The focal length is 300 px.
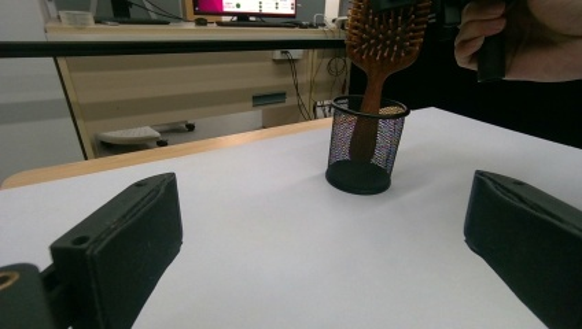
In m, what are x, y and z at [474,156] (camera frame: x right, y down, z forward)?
(0.284, -0.012, 0.460)

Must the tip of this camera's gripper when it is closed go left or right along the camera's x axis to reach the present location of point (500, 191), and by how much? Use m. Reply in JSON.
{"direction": "right", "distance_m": 0.045}

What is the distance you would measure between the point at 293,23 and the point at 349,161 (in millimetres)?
1555

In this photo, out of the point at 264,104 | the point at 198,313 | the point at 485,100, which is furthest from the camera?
the point at 264,104

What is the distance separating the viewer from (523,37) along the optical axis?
11.79 inches

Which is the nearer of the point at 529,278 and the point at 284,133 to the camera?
the point at 529,278

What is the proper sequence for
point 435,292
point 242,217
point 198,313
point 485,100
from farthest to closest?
point 485,100 > point 242,217 > point 435,292 > point 198,313

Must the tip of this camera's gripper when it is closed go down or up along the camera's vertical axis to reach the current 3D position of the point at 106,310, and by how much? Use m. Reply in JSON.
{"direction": "down", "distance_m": 0.022}

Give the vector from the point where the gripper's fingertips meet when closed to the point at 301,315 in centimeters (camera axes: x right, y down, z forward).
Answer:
(-0.3, 9.7, 9.1)

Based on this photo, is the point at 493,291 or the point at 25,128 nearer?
the point at 493,291

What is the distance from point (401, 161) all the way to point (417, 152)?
49 millimetres

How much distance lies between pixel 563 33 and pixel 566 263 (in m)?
0.32

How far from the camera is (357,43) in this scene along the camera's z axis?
1.073ft

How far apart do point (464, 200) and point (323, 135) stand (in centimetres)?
24.8

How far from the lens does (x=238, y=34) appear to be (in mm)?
1291

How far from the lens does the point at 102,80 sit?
1180mm

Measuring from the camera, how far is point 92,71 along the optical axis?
1.15 metres

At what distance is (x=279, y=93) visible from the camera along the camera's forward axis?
5.396 ft

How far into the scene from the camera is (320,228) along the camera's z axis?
29.1 centimetres

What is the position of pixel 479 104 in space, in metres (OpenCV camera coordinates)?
(0.694, -0.221, 1.092)

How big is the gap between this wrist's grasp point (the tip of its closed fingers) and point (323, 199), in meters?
0.23

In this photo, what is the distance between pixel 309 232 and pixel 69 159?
1.30 meters

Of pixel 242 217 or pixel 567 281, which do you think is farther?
pixel 242 217

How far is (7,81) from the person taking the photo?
1006 millimetres

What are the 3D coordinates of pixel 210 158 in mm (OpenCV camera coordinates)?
(-114, -9, 421)

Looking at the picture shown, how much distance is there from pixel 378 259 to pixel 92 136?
137.5cm

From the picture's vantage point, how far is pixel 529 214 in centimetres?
6.8
